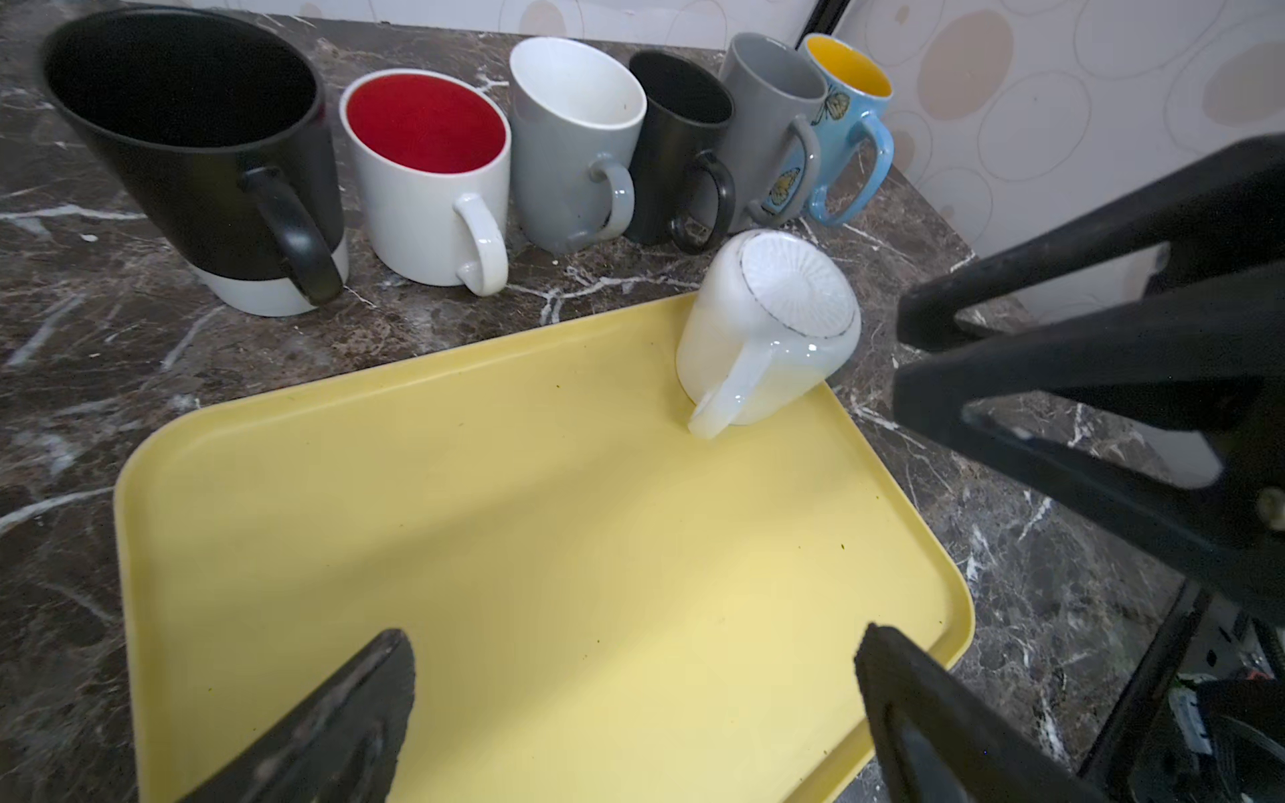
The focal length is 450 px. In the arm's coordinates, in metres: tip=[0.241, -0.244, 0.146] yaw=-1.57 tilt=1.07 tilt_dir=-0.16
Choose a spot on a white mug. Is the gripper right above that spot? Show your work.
White mug: at (774, 324)
Going straight down, the gripper lands at: (544, 692)
Error right in the picture ~ 0.088 m
Error up in the picture ~ 0.148 m
Picture right, in the arm's axes = (cos(yaw), sin(yaw)) = (cos(-1.57), sin(-1.57)) = (0.001, -1.000)
Picture up, in the arm's axes = (-sin(yaw), cos(yaw)) = (1.000, 0.001)
Move = error right * picture right + error up * picture up = 0.088 * (0.001, -1.000) + 0.148 * (1.000, 0.001) = (0.148, -0.088) m
New position = tip + move = (0.241, -0.244) + (0.148, -0.088) = (0.389, -0.332) m
Length of the move = sqrt(0.148**2 + (-0.088)**2) = 0.172 m
Lined up (within 0.02 m)? 0.172 >= 0.02, so no
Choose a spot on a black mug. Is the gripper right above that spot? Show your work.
Black mug: at (189, 96)
Going straight down, the gripper lands at: (544, 692)
Error right in the picture ~ -0.200 m
Error up in the picture ~ 0.220 m
Picture right, in the arm's axes = (cos(yaw), sin(yaw)) = (cos(-1.57), sin(-1.57)) = (0.001, -1.000)
Picture up, in the arm's axes = (-sin(yaw), cos(yaw)) = (1.000, 0.001)
Move = error right * picture right + error up * picture up = -0.200 * (0.001, -1.000) + 0.220 * (1.000, 0.001) = (0.220, 0.200) m
New position = tip + move = (0.241, -0.244) + (0.220, 0.200) = (0.461, -0.044) m
Length of the move = sqrt(0.220**2 + 0.200**2) = 0.297 m
Lined up (within 0.02 m)? 0.297 >= 0.02, so no
